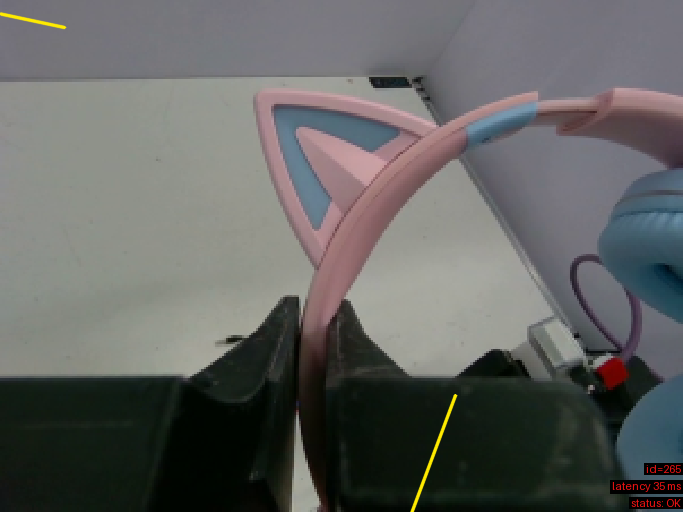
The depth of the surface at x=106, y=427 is 32 mm.
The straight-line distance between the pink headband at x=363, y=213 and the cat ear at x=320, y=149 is 23 mm.
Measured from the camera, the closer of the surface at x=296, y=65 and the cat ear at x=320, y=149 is the cat ear at x=320, y=149.
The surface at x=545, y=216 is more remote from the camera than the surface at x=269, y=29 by 109 mm.
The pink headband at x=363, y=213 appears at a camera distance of 118 mm.
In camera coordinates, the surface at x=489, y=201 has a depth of 886 mm.
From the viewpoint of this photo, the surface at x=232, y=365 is 86 mm away.
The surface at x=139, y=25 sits 616 mm from the camera.
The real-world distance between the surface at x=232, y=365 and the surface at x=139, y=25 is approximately 700 mm.
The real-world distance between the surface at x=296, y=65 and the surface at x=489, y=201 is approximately 482 mm.
